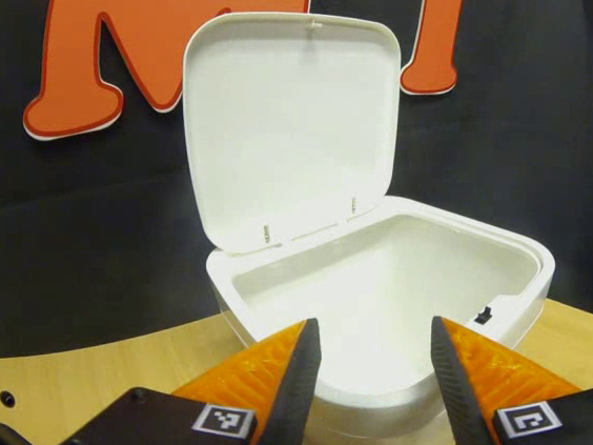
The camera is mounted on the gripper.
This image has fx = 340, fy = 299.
<question>Where in the image can you see a light wooden desktop?</question>
<answer>(124, 364)</answer>
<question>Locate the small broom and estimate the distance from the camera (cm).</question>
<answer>Not found.</answer>
